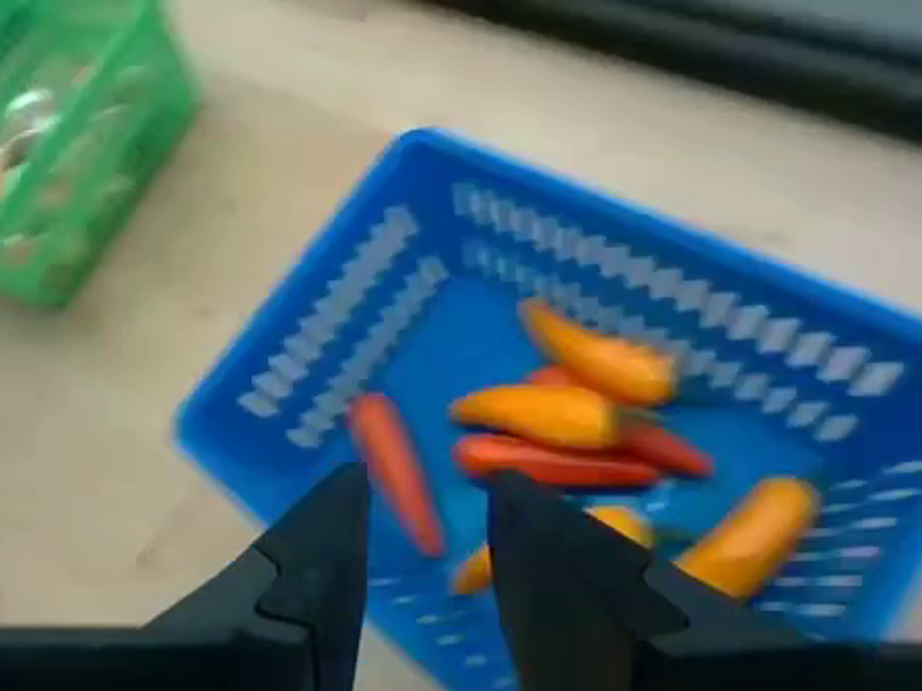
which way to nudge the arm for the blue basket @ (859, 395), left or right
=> Right
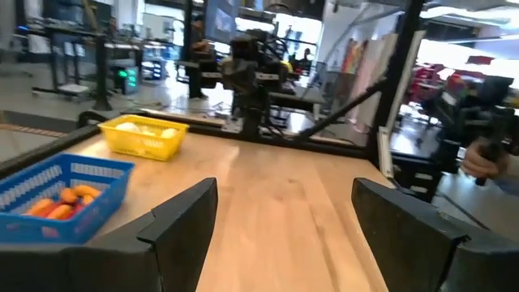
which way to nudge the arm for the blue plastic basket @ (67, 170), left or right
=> Left
